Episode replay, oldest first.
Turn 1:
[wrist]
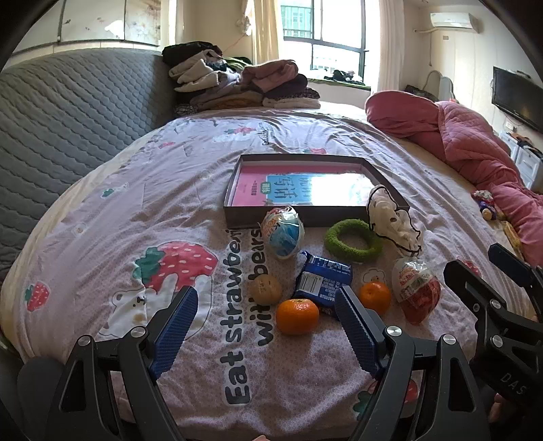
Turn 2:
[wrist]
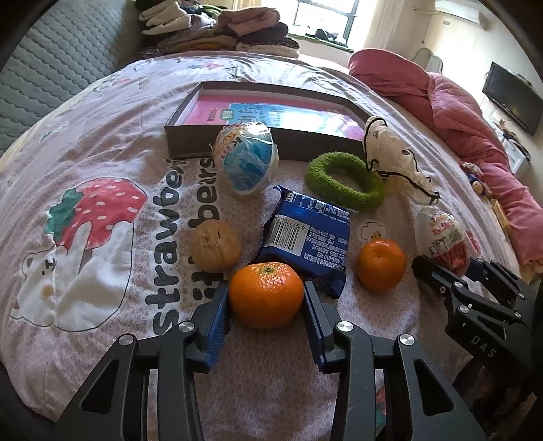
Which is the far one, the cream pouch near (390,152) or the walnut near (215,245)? cream pouch
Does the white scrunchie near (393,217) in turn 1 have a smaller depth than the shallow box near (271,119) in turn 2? yes
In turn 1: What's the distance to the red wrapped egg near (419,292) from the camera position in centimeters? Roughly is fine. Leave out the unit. 17
